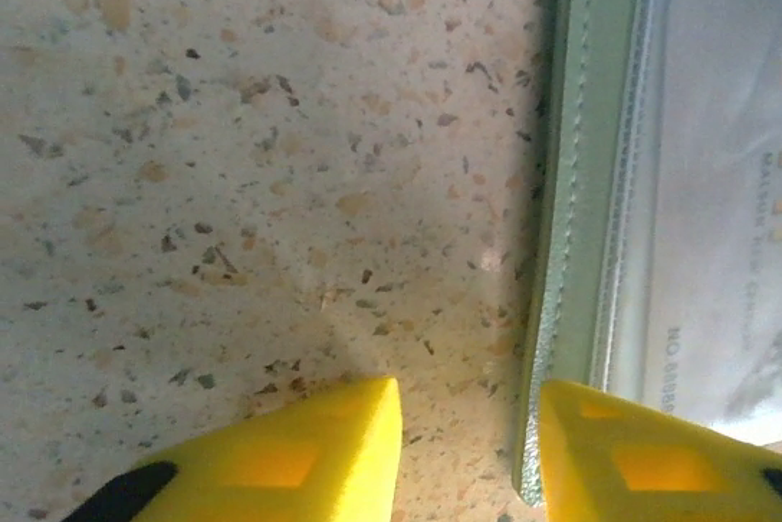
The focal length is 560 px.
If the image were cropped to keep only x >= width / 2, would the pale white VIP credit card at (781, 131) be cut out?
no
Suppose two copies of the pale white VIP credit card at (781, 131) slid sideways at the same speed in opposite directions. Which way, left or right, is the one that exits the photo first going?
right
